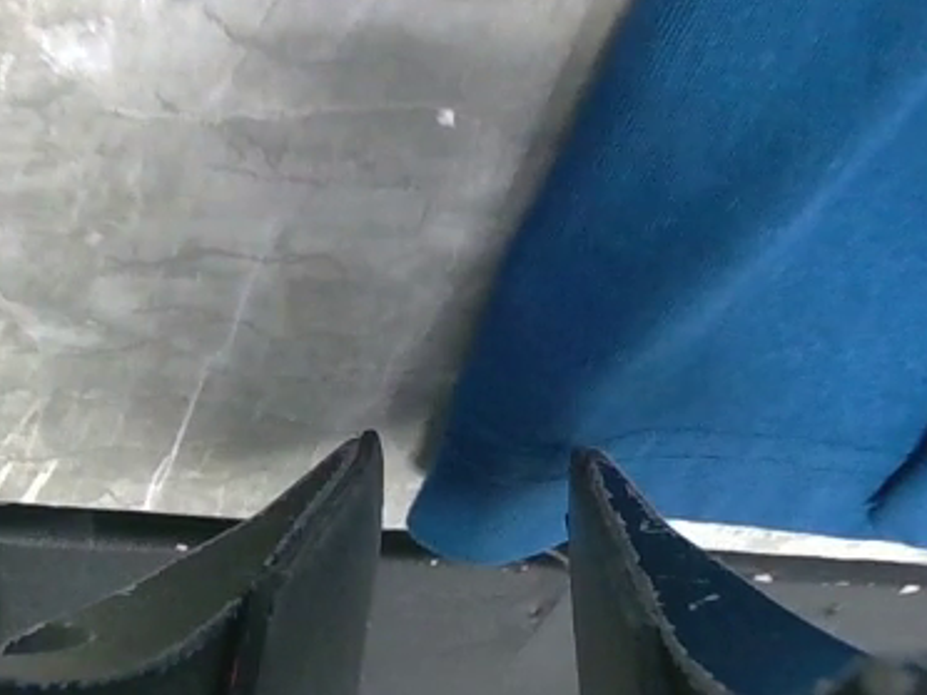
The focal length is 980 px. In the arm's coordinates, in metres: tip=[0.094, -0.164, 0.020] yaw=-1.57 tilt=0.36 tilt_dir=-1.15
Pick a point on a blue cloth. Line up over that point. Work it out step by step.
Blue cloth: at (918, 235)
Going straight down, the gripper lands at: (463, 438)
Offset right in the image ≈ 0.076 m
Offset up in the image ≈ 0.022 m
Image right, in the arm's axes = (cos(yaw), sin(yaw)) = (cos(-1.57), sin(-1.57)) = (0.001, -1.000)
Image up, in the arm's axes = (-sin(yaw), cos(yaw)) = (1.000, 0.001)
Move = offset right · image right + offset up · image up = 0.076 · (0.001, -1.000) + 0.022 · (1.000, 0.001) = (0.022, -0.076) m
Goal = tip + move = (0.094, -0.164) + (0.022, -0.076) = (0.116, -0.240) m
Length of the move = √(0.022² + (-0.076)²) = 0.079 m
Lined up before moving (within 0.02 m)? 0.079 ≥ 0.02, so no
